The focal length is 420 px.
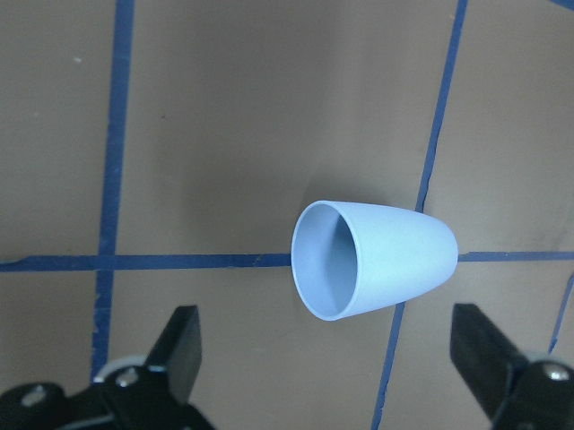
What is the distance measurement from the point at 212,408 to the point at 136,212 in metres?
0.162

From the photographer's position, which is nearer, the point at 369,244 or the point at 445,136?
the point at 369,244

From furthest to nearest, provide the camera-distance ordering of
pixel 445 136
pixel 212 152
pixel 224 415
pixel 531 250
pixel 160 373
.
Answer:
pixel 531 250 > pixel 445 136 > pixel 224 415 > pixel 212 152 > pixel 160 373

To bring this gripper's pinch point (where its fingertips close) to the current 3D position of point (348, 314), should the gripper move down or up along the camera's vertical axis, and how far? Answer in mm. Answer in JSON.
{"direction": "down", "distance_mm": 25}

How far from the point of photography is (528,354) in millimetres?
478

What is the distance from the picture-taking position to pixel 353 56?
29.9 cm

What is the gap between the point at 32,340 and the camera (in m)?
0.253

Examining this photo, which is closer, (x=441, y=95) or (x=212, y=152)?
(x=212, y=152)

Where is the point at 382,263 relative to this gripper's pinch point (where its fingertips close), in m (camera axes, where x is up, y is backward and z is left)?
(0.008, -0.096, -0.042)

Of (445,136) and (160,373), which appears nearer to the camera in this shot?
(160,373)

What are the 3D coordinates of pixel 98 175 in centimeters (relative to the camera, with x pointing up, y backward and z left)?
(2.3, -24.7, 11.6)

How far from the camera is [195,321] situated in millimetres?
138

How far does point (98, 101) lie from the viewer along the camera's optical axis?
0.239 m

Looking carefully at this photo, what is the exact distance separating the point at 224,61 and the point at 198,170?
71 millimetres

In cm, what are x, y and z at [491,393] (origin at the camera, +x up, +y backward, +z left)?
(-4.9, -11.3, -5.4)

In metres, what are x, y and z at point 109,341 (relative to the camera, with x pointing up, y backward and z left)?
(-0.084, -0.273, 0.120)

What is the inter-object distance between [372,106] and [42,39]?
8.43 inches

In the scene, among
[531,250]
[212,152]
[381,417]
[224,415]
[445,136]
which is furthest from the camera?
[531,250]

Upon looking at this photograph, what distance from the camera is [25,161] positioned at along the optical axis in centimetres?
23.1

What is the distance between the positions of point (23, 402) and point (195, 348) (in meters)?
0.055

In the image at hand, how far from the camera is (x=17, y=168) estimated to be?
0.753ft

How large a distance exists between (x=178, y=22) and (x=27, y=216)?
0.465 ft

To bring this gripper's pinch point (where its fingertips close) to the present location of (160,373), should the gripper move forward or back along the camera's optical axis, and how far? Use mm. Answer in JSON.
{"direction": "back", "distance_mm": 50}

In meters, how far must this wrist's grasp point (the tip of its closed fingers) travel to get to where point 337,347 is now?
0.211

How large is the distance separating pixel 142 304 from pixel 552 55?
0.407 meters

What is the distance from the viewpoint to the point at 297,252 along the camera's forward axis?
0.998ft

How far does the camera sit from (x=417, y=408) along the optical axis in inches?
16.42
